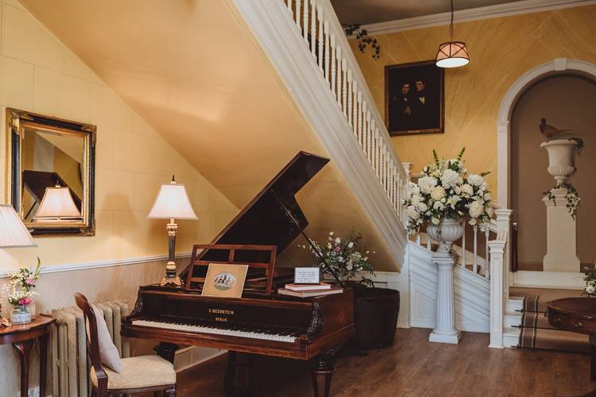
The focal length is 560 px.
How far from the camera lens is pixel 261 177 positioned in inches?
197

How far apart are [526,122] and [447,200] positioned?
10.6 feet

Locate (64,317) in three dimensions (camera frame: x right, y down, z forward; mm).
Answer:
(-1440, 740, 3426)

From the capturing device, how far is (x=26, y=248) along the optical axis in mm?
3517

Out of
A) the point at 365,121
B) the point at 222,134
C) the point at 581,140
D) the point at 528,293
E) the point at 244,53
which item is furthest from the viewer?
the point at 581,140

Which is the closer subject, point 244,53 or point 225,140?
point 244,53

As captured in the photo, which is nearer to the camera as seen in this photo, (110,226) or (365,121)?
(110,226)

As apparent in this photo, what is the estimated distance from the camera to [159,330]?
3492 millimetres

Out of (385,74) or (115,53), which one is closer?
(115,53)

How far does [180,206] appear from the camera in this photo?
4.02 meters

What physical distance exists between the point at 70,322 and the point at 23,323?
0.33 metres

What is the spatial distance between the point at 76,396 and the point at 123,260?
3.71ft

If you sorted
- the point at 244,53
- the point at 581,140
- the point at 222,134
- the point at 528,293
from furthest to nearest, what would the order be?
the point at 581,140 > the point at 528,293 > the point at 222,134 > the point at 244,53

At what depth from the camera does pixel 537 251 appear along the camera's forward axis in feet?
26.2

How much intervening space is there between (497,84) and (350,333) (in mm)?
4823

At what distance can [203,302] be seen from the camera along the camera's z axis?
3527 millimetres

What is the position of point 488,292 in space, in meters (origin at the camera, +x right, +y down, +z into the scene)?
(2.07, 1.03, 5.98)

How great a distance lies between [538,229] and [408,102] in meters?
2.64

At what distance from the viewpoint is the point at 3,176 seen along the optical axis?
3399 millimetres

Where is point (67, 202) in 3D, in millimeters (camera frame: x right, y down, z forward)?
(-1559, 26, 3778)

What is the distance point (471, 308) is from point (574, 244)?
1.91 m

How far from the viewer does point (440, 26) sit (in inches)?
295

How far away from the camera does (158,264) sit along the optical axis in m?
4.66
